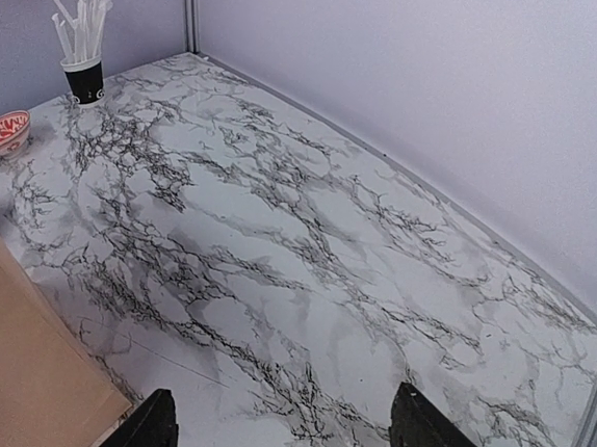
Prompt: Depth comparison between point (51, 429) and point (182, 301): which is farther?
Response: point (182, 301)

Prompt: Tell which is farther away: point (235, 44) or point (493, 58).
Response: point (235, 44)

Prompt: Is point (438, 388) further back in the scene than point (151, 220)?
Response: no

